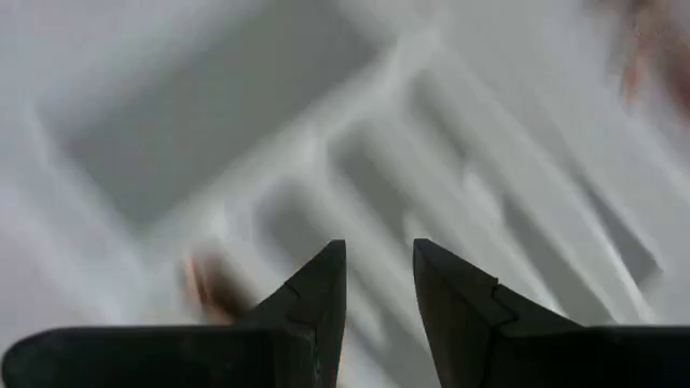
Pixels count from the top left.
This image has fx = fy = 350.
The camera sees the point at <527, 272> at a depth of 25 centimeters.
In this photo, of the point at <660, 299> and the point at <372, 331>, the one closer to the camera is the point at <372, 331>.
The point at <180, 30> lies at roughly 22 centimeters from the camera.
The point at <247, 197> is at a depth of 22 centimeters.
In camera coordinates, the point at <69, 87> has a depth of 21 centimeters.
